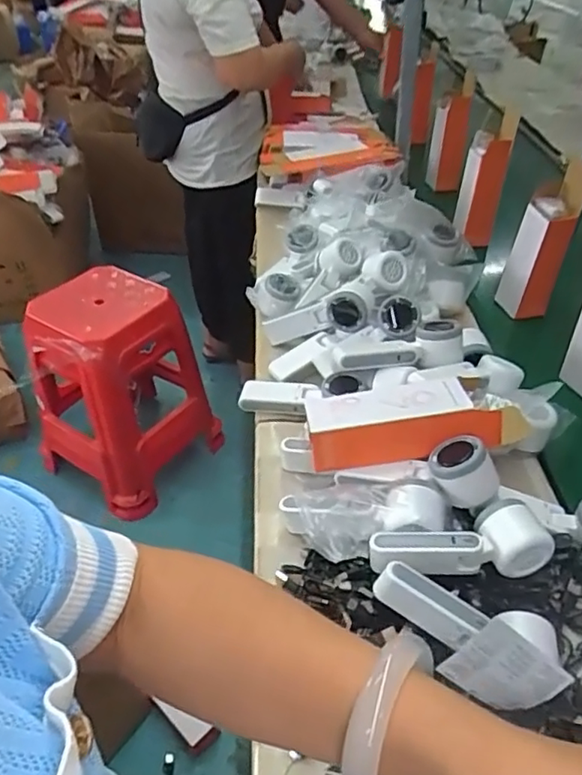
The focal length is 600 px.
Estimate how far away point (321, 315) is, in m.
0.836
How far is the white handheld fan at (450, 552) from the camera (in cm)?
57.1
